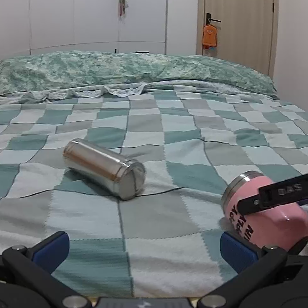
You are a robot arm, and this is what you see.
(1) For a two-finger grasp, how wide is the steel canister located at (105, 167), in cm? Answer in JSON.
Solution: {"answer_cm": 5.7}
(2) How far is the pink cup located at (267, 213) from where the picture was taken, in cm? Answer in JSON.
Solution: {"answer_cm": 22.2}
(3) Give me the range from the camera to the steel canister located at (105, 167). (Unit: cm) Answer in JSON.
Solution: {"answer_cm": 36.3}
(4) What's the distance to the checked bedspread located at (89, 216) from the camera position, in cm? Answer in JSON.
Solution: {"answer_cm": 32.4}
